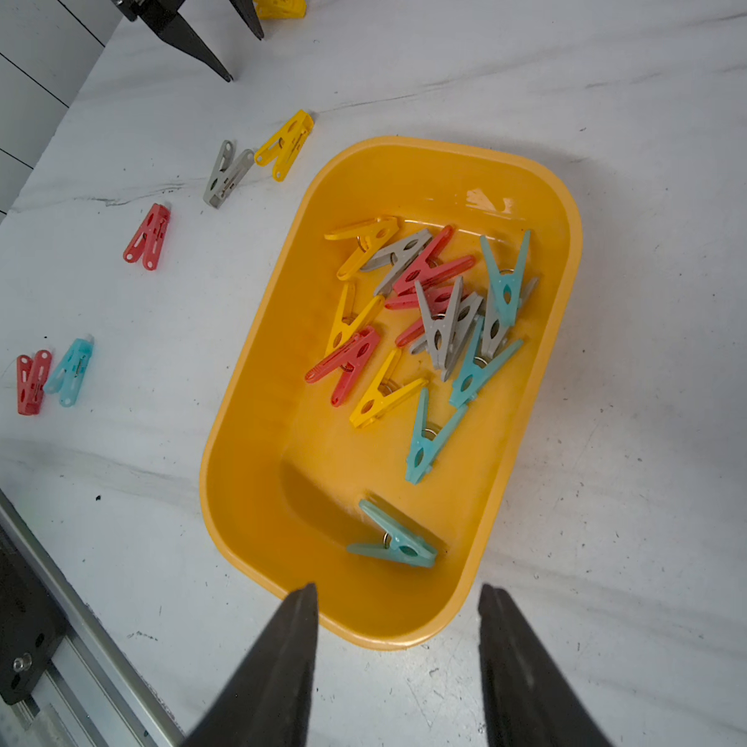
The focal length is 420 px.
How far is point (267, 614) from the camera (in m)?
0.28
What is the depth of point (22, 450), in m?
0.39
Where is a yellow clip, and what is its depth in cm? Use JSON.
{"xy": [286, 144], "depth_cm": 34.9}
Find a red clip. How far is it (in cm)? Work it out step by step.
Position in the image: (145, 247)
Edges: (142, 256), (161, 205)
Size in the image = sqrt((161 - 142)**2 + (256 - 205)**2) = 54 px
Physical size ~ 4.7 cm
Distance from the camera = focal length * physical size / size in the image = 420 * 4.7 / 54 = 36.6 cm
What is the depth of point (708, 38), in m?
0.27
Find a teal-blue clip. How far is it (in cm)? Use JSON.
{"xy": [402, 548], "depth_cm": 25.3}
